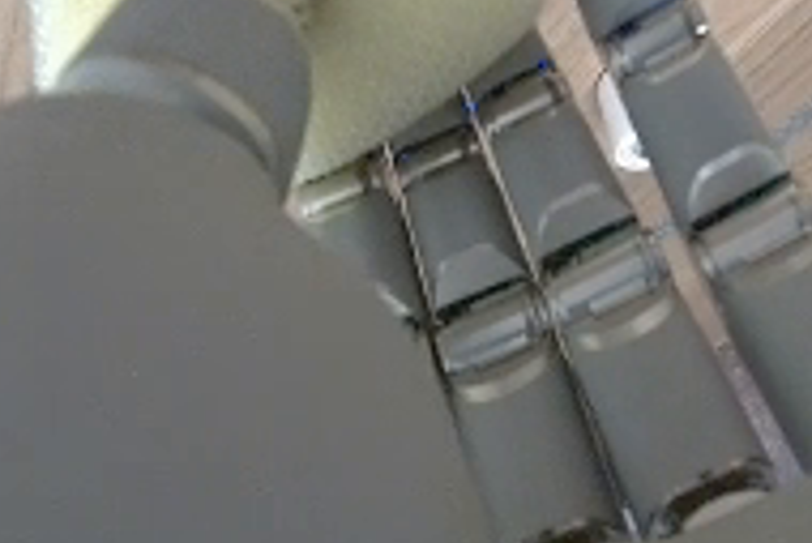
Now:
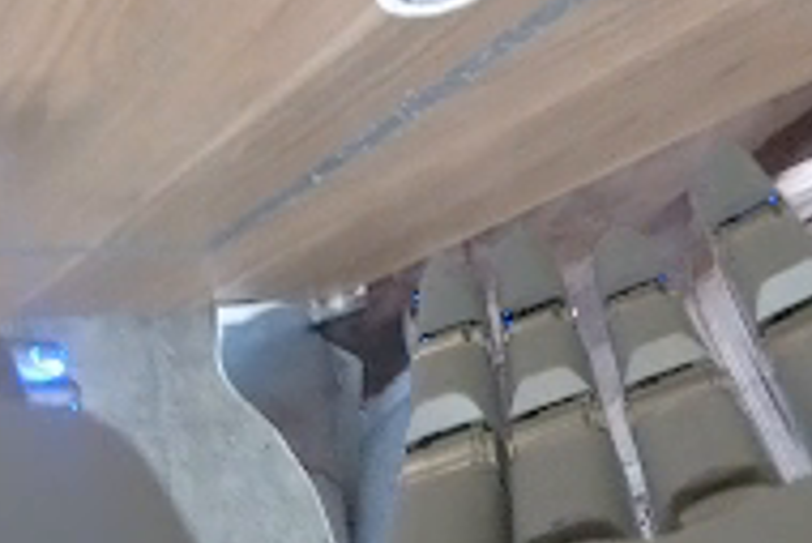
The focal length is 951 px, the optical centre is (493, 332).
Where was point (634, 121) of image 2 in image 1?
out of view
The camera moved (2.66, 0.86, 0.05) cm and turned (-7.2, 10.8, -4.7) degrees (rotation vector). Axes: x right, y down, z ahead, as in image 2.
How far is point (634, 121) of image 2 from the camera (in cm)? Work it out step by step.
Same point in image 1: out of view, so can't triangulate
Estimated depth: about 62.3 cm
